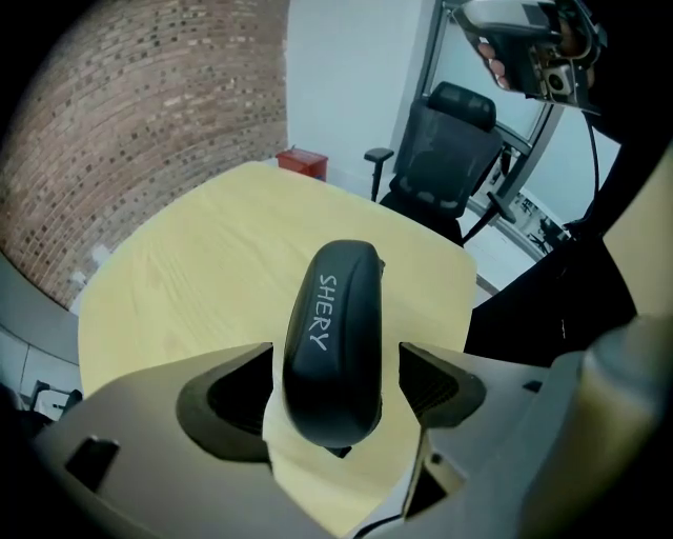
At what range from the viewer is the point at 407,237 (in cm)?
23.1

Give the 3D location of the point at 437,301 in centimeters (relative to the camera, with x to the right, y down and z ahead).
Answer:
(12.2, 4.3, 17.5)

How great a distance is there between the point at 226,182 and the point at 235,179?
0.072ft

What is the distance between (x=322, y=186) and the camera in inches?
11.89

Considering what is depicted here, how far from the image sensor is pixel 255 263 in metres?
0.190

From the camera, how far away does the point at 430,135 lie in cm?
62.1

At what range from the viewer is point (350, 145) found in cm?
111.3

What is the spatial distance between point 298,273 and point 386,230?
14.8 centimetres

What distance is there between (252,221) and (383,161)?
0.570 metres

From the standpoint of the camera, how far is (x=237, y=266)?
0.186m

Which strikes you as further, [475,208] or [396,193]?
[475,208]

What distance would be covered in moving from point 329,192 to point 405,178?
0.771 meters

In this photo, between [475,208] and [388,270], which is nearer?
[388,270]

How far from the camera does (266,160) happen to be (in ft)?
4.521

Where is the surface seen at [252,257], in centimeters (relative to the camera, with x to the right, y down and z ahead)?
(-11.4, -1.2, 19.5)

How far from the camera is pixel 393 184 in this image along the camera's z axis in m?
0.882

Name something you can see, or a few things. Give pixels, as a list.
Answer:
- case (330,338)

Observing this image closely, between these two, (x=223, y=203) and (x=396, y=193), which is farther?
(x=396, y=193)
